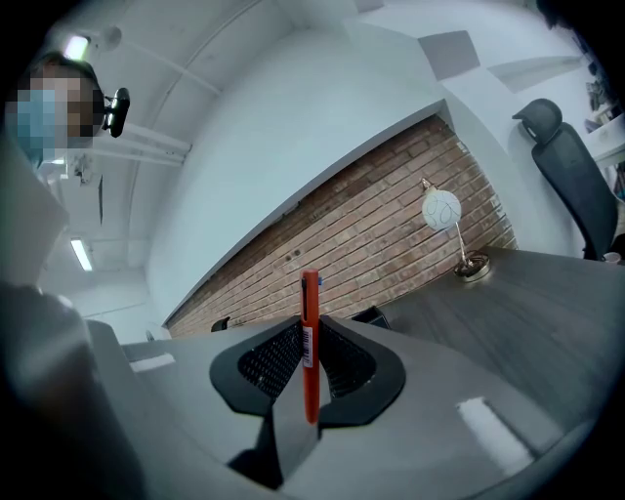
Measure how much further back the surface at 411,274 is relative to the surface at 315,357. 20.0 inches
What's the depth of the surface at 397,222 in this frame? 24.5 inches
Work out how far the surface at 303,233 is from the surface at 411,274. 23.3 inches
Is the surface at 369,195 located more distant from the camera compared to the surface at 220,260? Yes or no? no
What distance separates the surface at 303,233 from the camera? 32.2 inches
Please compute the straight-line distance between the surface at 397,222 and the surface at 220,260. 44.5 inches
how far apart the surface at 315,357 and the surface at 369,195 27.9 inches
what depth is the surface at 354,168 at 26.8 inches
